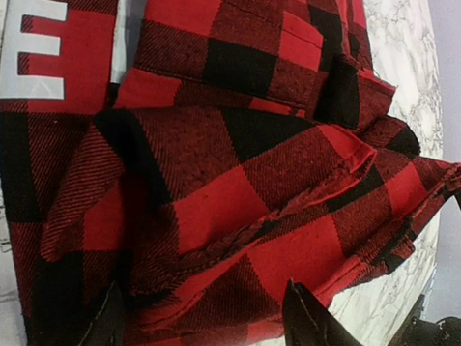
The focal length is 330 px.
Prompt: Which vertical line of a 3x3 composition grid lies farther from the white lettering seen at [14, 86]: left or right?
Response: Right.

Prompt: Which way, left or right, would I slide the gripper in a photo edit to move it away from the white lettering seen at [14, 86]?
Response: Right.

